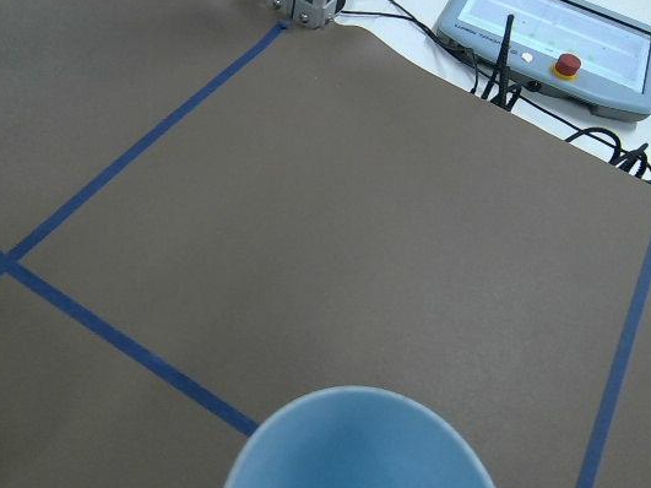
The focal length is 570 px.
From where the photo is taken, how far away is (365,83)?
0.548 meters

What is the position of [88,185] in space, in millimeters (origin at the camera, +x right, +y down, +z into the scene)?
(-178, -44, 421)

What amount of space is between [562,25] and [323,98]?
0.484 meters

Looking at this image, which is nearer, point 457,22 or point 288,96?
point 288,96

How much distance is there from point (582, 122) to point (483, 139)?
27.5 cm

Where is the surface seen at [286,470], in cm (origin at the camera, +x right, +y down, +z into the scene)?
(-1.2, 6.7, 16.6)

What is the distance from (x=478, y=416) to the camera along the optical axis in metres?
0.372

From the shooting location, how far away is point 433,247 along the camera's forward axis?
0.447 meters

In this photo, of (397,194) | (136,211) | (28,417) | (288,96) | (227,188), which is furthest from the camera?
(288,96)

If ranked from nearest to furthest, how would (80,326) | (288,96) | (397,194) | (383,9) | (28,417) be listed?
(28,417)
(80,326)
(397,194)
(288,96)
(383,9)

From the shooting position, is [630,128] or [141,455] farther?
[630,128]

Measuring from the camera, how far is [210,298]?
385 millimetres

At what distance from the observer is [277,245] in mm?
421

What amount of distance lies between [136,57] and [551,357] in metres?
0.429

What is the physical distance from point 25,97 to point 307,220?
0.837ft

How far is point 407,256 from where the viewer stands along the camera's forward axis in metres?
0.437

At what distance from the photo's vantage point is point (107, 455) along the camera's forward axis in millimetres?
315

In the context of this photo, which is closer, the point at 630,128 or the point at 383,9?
the point at 630,128

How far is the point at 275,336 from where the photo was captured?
378 millimetres

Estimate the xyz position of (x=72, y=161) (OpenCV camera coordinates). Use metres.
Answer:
(-0.195, -0.064, 0.431)

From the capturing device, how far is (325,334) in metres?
0.386

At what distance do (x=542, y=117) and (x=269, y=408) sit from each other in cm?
54.9

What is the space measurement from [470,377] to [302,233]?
0.521ft
